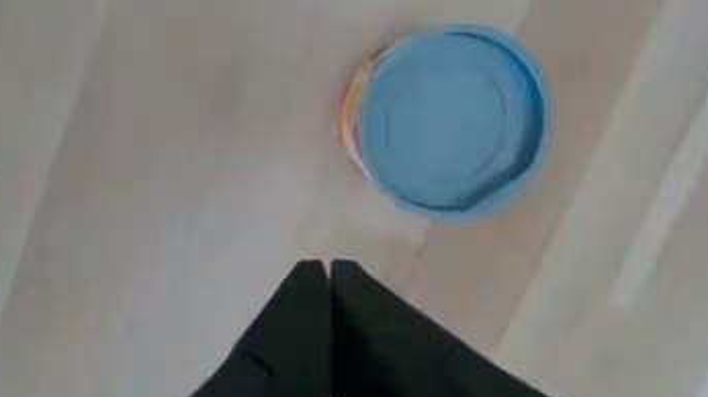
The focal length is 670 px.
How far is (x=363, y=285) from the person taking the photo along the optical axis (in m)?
0.098

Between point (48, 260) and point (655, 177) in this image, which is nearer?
point (48, 260)

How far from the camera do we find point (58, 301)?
0.239 metres

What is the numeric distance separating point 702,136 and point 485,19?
0.325 ft

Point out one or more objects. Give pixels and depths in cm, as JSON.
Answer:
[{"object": "loose can", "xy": [449, 121], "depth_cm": 22.4}]

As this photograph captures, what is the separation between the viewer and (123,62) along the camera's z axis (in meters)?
0.227

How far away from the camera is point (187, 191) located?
0.789 feet

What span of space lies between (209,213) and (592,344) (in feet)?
0.538

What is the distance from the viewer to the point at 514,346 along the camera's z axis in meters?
0.279

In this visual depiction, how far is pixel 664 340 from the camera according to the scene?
0.292 m

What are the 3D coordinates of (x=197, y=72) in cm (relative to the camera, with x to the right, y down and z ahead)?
(-5.6, -4.5, 23.3)

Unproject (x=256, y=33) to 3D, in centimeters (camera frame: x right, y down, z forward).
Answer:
(-3.5, -5.9, 23.4)

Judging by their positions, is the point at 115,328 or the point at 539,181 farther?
the point at 539,181

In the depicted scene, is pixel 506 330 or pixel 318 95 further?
pixel 506 330

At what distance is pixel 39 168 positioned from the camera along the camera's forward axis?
228 millimetres

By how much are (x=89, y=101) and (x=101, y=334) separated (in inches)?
3.50

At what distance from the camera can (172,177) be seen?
0.238 metres

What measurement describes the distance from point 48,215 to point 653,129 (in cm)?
23.2
